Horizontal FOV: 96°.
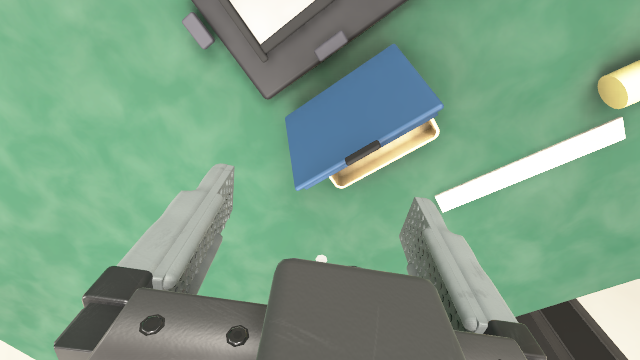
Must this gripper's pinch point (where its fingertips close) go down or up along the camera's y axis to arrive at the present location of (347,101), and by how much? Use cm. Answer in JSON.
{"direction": "up", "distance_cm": 6.6}

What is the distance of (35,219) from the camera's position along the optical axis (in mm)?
336

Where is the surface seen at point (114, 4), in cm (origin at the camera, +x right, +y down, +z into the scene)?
(-16.0, -13.6, 22.5)

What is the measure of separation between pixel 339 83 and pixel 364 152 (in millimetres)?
78

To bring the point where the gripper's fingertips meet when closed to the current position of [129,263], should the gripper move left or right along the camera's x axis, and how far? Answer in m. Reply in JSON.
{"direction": "left", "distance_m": 0.056}

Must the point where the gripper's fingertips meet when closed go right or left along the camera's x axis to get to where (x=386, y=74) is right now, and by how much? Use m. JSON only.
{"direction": "right", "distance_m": 0.042}

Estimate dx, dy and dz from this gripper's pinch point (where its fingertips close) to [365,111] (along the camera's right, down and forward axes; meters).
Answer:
(0.028, -0.055, 0.024)

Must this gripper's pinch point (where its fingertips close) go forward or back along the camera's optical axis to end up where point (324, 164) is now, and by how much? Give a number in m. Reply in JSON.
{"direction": "forward", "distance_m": 0.020}

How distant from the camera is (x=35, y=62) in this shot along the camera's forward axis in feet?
0.821

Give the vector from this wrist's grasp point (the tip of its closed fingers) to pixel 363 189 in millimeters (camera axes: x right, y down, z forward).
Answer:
(43, -3, 132)

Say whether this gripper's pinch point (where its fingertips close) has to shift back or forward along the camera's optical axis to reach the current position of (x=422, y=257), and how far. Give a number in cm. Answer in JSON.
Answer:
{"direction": "back", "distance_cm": 2.4}

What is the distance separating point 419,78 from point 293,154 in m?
0.093

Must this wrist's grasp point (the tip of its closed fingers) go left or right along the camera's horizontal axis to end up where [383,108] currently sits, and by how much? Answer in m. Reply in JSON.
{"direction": "right", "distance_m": 0.037}

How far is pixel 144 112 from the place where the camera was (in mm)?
266

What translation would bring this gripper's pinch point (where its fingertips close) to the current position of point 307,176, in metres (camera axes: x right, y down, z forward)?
(-0.009, -0.015, 0.023)

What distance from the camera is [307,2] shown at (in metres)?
0.206

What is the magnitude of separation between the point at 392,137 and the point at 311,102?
0.273ft

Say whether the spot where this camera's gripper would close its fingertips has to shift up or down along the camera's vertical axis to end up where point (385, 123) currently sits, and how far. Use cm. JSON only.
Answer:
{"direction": "up", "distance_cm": 4.5}

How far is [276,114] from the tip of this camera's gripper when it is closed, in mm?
130

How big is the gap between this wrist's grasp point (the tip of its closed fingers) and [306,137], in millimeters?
62
